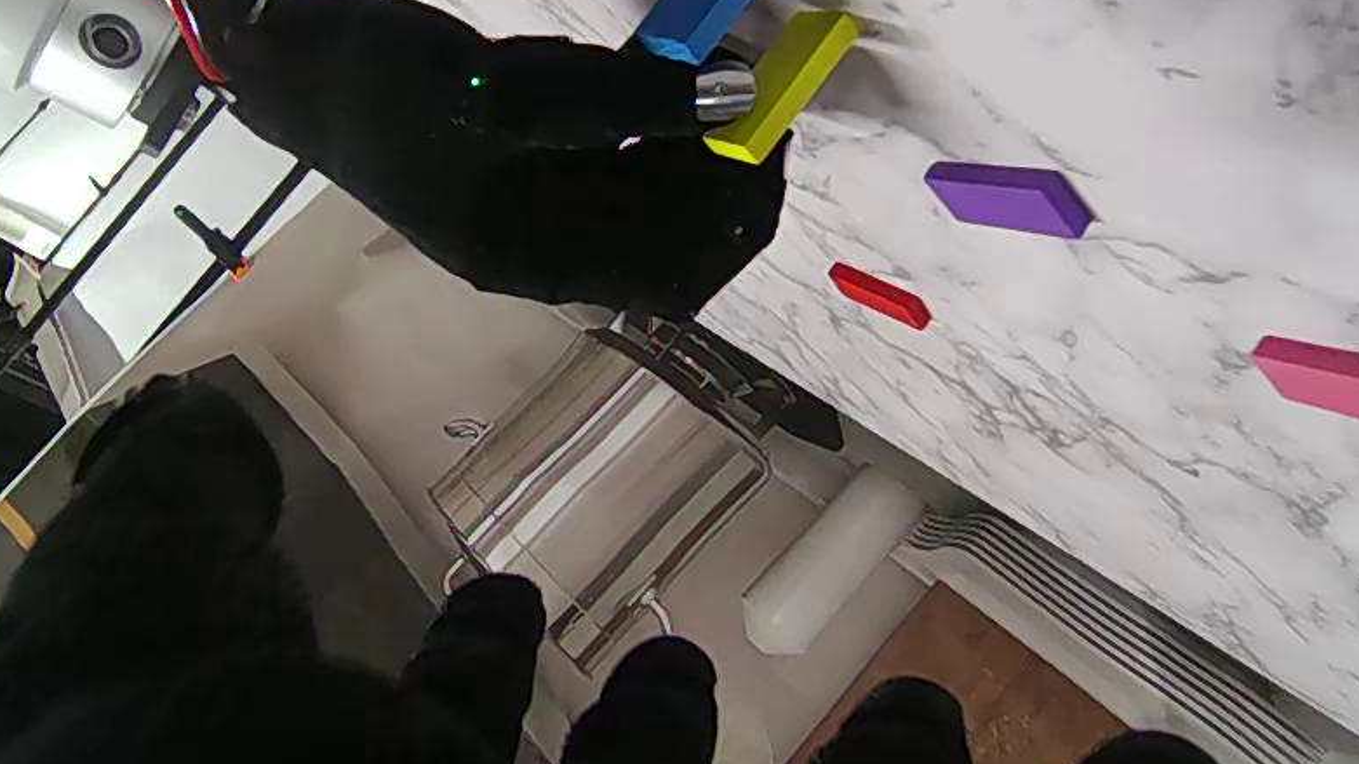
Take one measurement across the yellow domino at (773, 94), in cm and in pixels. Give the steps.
Actual size ≈ 4.6 cm
Endpoints: (726, 158), (837, 10)
Size in the image = √((837 − 726)² + (158 − 10)²) = 185 px
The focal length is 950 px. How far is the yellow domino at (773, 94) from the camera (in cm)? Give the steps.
Depth = focal length × actual size ÷ size in the image = 950 × 4.6 ÷ 185 = 23.6 cm
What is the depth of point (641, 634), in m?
0.74
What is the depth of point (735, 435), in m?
0.83
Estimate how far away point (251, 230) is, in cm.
117.0
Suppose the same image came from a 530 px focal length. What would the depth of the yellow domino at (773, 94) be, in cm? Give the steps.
Depth = focal length × actual size ÷ size in the image = 530 × 4.6 ÷ 185 = 13.2 cm
